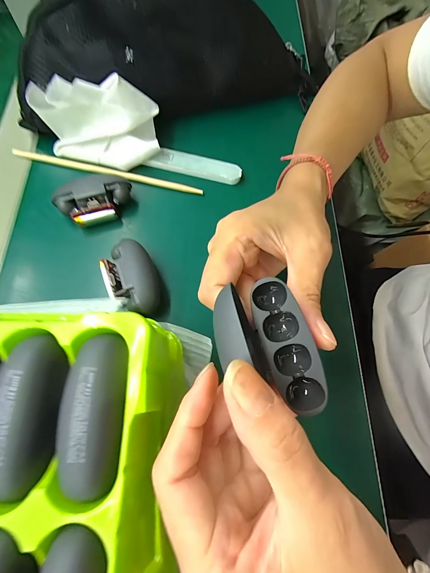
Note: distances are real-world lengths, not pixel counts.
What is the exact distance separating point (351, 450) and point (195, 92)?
1.225 ft

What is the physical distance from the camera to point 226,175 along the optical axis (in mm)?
258

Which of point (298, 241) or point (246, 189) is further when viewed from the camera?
point (246, 189)

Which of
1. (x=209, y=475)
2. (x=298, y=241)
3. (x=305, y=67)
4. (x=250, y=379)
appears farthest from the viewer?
(x=305, y=67)

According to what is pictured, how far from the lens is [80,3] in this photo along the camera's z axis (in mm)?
221

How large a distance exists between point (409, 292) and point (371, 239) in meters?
0.63

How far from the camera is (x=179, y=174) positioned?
0.879ft

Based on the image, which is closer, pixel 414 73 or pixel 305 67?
pixel 414 73

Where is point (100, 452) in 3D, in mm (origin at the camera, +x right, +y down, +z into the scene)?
(-45, 66, 105)

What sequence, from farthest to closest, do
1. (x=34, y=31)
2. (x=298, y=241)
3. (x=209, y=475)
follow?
(x=34, y=31)
(x=298, y=241)
(x=209, y=475)

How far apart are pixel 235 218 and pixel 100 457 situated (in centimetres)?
13.0

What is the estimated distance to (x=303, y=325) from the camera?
4.95 inches

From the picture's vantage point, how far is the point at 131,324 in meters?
0.13

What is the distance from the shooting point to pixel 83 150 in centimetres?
25.6

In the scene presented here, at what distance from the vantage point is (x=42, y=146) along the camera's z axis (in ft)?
0.87

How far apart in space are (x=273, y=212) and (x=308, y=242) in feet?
0.09

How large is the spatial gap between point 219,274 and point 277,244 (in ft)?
0.14

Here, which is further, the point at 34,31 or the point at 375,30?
the point at 375,30

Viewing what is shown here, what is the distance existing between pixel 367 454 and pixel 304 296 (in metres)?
0.18

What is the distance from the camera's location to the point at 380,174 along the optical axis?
0.88m

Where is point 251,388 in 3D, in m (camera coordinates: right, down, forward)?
(0.013, 0.036, 0.094)

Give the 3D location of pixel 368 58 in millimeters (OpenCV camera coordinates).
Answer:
(149, -221, 255)

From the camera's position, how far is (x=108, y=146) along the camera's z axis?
0.832ft
